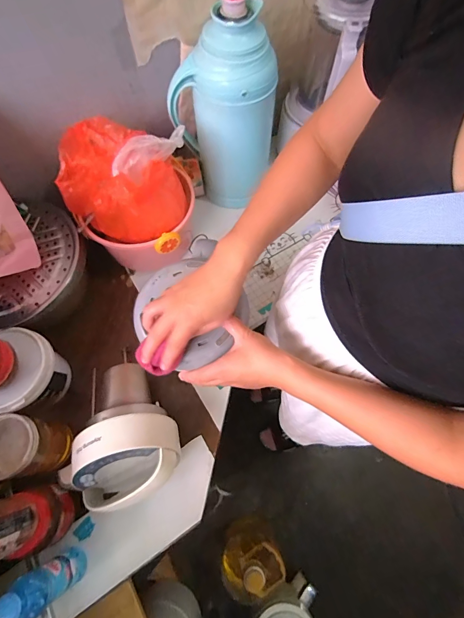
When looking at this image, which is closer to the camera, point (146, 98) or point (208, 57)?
point (208, 57)

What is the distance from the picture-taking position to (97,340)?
2.269ft

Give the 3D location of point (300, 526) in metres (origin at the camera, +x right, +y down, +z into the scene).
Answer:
(0.236, 0.735, 1.162)

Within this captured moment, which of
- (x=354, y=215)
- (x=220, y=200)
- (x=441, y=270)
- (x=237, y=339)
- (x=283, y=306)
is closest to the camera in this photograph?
(x=441, y=270)

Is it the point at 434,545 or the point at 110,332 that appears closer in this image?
the point at 110,332

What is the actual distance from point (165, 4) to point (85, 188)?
0.335 metres

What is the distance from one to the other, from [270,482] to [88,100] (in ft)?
4.084

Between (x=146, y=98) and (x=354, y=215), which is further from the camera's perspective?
(x=146, y=98)

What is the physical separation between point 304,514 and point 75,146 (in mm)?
1279

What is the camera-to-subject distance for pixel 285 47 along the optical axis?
2.288 feet

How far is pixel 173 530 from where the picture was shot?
1.852 ft

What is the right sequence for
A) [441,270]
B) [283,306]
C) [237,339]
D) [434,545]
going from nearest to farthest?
[441,270] < [237,339] < [283,306] < [434,545]

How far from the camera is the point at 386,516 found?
1195 millimetres

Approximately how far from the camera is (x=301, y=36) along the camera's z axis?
0.690 m

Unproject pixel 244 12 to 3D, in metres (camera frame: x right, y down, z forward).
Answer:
(0.020, -0.467, 0.493)

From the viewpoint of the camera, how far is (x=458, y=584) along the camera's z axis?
41.91 inches

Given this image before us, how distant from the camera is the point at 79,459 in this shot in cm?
47.2

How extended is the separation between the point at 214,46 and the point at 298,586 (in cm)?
137.8

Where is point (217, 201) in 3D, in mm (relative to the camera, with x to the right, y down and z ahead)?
(-34, -257, 774)

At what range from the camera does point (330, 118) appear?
13.19 inches

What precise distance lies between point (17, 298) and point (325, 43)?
0.732m

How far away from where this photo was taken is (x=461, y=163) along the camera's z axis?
19.6cm

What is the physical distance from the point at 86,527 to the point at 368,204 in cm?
64.1
